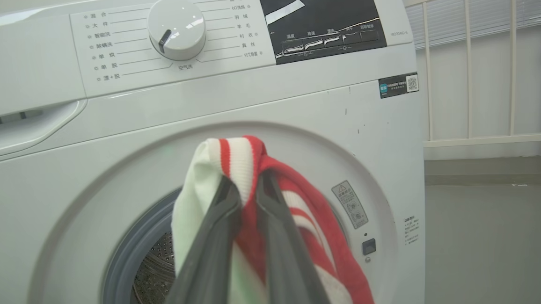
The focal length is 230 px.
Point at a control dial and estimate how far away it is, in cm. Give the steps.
Pixel: (176, 28)
Edge pixels: (147, 29), (205, 29)
Size in pixels = 205 - 147 = 58 px
Actual size ≈ 5.3 cm
Distance = focal length * actual size / size in pixels = 230 * 5.3 / 58 = 21.0 cm
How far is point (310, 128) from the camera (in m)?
0.28
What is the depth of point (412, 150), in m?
0.32
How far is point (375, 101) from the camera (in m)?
0.29
